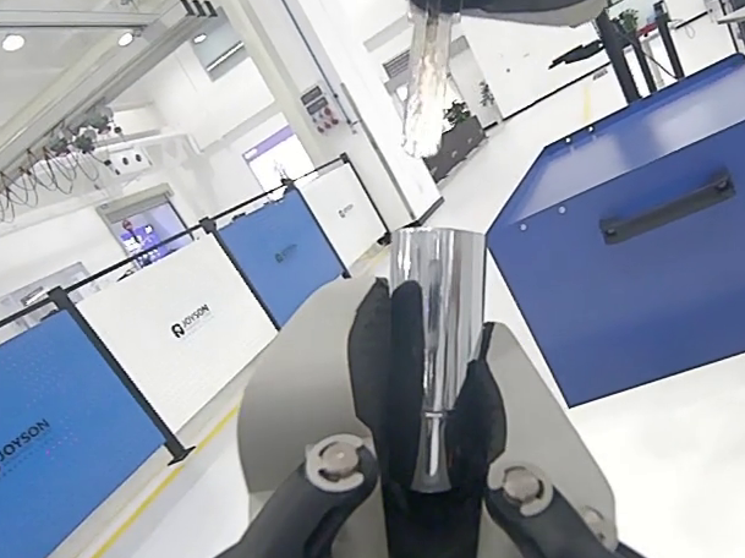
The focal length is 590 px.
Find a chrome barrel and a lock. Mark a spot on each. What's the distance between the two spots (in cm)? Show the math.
Chrome barrel: at (439, 371), depth ~ 10.9 cm
Lock: at (439, 273), depth ~ 11.6 cm
Difference in the image plane ~ 1.9 cm
Depth difference = 11.6 - 10.9 = 0.7 cm
Total distance = sqrt(difference in the image plane**2 + depth difference**2) = sqrt(1.9**2 + 0.7**2) = 2.0 cm
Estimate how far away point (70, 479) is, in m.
2.960
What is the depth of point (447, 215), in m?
6.351
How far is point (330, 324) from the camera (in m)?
0.105
